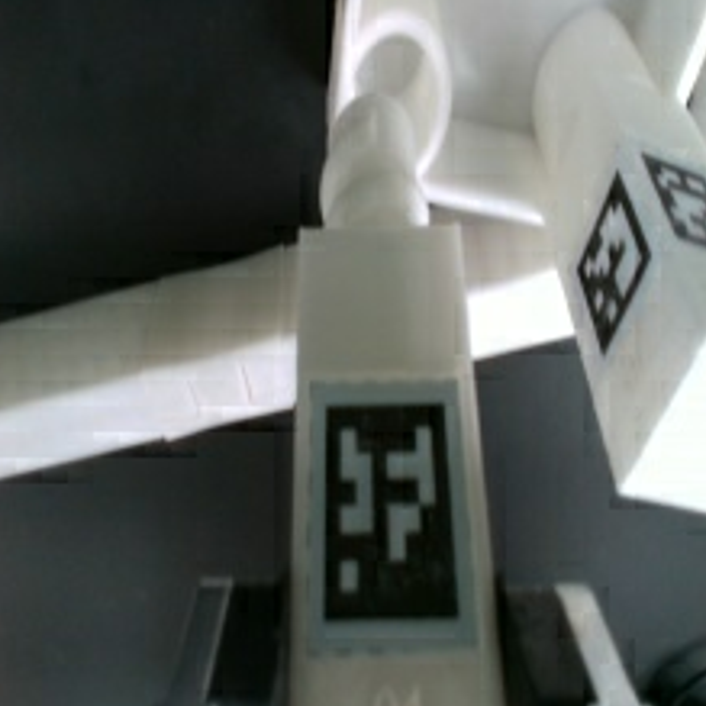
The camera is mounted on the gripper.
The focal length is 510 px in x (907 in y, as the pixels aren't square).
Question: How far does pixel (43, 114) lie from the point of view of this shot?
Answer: 17.3 cm

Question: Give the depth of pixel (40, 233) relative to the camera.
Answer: 19.3 cm

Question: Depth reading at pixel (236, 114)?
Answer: 17.6 cm

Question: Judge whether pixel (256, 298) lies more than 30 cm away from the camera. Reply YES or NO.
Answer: NO

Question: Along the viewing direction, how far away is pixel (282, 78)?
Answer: 17.2 cm

